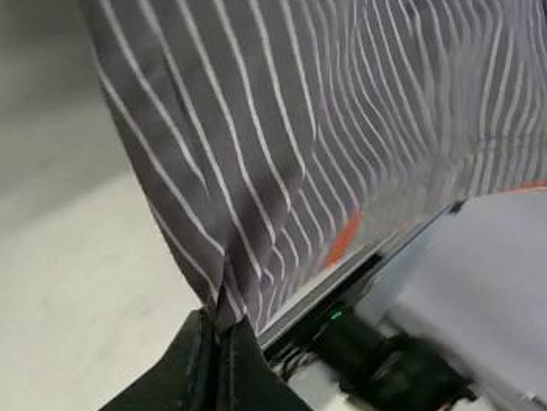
Input: Let me know the depth of the point at column 108, row 321. Give it in centimetres. Reply in plain English.
Output: About 27.1 centimetres.
Input: Give me the difference in range between the point at column 7, row 196 and the point at column 227, row 397, the first being farther. Give it in centimetres. Reply in plain English.
Output: I'd say 9.0 centimetres.
Input: For the point at column 55, row 135 and the point at column 460, row 238, whose distance to the camera is larger? Reply in plain English.
Output: The point at column 460, row 238 lies farther out.
